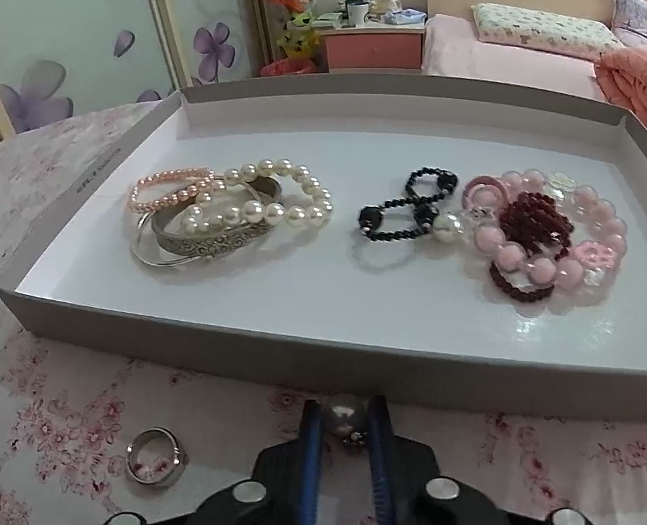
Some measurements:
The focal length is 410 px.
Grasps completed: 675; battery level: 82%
[request] what is the distance from camera to the spot at pixel x=589, y=195 minus the distance to the spot at pixel x=476, y=359
[reply] ~80 mm.
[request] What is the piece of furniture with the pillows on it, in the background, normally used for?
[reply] Sleeping
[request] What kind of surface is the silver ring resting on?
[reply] A pale cloth with a pinkish-red floral print
[request] From the camera's viewpoint, is the point near x=344, y=417 closer in than the spot at pixel x=180, y=3?
[reply] Yes.
[request] Which has the lower depth value, the spot at pixel x=138, y=5 or the spot at pixel x=308, y=403?
[reply] The spot at pixel x=308, y=403.
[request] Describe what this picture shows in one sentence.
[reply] A black gripper holds a shiny round bead in front of a shallow grey and white box of bracelets, with a silver ring on the cloth beside it and a bed in the background.
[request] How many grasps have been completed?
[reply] 675 grasps
[request] Could you estimate how far the grey tray near x=400, y=366 is from the camera?
[reply] ~105 mm.
